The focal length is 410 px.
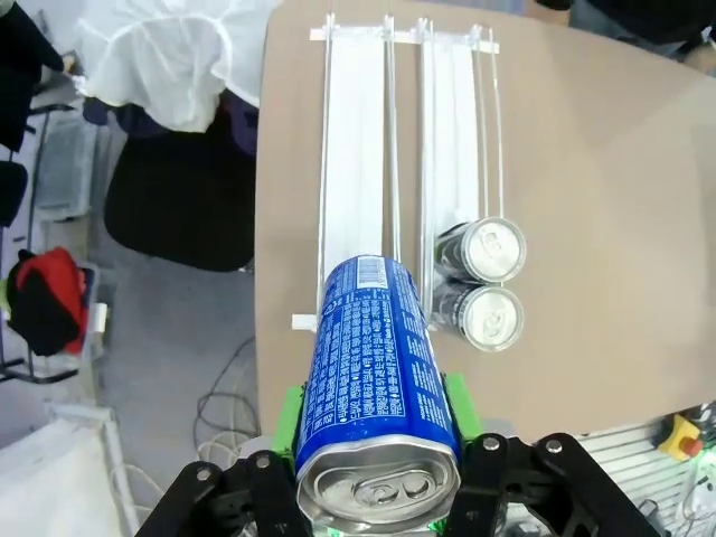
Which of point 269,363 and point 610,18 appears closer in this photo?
point 269,363

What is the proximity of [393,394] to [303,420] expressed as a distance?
2.9 cm

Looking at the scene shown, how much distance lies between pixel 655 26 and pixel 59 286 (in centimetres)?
169.8

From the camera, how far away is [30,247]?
1225mm

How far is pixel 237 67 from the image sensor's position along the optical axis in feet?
2.109

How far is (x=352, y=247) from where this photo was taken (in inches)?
18.04

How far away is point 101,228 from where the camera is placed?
132.9cm

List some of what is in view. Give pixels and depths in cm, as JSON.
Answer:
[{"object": "white dispenser", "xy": [358, 168], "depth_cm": 45.6}, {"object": "blue can", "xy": [376, 379], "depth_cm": 11.4}]

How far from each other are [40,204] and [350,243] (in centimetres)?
141.5

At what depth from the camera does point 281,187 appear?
0.459 meters

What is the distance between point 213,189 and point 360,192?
0.623m

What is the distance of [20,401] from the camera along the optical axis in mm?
1318

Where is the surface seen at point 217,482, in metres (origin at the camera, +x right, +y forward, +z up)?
(-0.036, 0.090, -0.053)

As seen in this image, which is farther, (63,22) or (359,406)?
(63,22)

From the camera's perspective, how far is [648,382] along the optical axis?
0.483 meters

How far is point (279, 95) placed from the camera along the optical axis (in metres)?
0.457

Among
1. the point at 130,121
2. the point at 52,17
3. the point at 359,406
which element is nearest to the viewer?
the point at 359,406

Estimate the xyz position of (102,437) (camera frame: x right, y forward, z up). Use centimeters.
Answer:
(-101.5, 129.9, -64.5)
